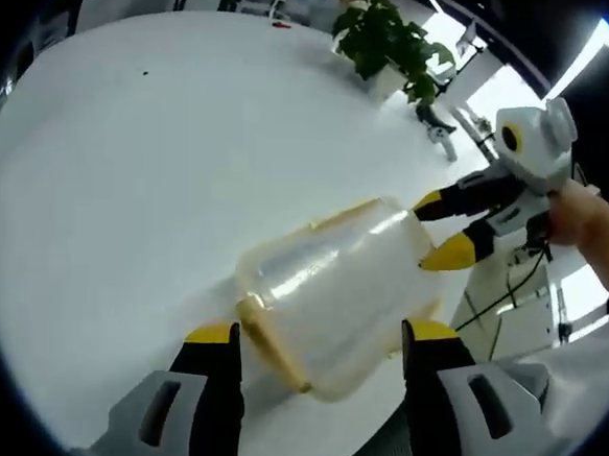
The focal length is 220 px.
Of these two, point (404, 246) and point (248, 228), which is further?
point (248, 228)

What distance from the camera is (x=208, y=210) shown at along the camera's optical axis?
199mm

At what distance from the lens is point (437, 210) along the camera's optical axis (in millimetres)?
203

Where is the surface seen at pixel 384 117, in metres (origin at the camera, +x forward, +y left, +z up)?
(0.499, -0.205, 0.288)

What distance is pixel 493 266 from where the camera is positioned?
211.7cm

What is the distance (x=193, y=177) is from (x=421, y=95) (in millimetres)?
605

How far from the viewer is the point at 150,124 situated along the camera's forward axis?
0.206 m

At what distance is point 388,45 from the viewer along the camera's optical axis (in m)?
0.378

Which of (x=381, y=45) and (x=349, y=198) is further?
(x=381, y=45)

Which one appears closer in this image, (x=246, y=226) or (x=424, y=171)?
(x=246, y=226)

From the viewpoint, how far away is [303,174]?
273 mm

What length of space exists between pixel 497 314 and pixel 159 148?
10.290ft

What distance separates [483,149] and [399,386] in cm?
302.6

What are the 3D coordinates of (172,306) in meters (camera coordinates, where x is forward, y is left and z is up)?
(0.148, 0.107, -0.063)

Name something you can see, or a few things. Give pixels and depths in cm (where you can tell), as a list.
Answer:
- potted plant (384,38): 36.3 cm
- container (337,293)
- white table (138,180): 17.6 cm

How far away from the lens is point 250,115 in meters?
0.283

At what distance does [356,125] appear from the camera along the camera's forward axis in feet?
1.311

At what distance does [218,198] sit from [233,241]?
47mm
